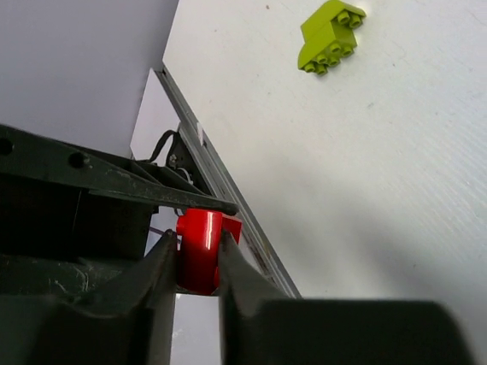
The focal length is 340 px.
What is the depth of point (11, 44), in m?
0.59
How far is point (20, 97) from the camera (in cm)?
66.6
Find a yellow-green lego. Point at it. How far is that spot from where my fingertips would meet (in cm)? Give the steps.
Where the fingertips would meet: pixel (200, 237), depth ≈ 14.9 cm
Yellow-green lego: pixel (327, 32), depth ≈ 29.9 cm
Ahead = object depth - fingertip depth = 29.9 - 14.9 = 15.0 cm
Right of the fingertips ≈ 10.8 cm
Down from the fingertips ≈ -16.8 cm
Distance = √(ahead² + right² + down²) = √(15.0² + 10.8² + (-16.8)²) = 25.0 cm
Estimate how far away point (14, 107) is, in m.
0.68
